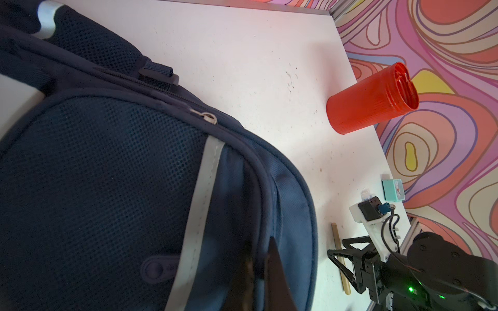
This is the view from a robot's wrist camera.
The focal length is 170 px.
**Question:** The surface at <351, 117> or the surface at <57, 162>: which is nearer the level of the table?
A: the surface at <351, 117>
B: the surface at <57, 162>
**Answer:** A

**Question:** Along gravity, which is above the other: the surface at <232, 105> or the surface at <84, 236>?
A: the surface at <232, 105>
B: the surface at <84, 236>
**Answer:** B

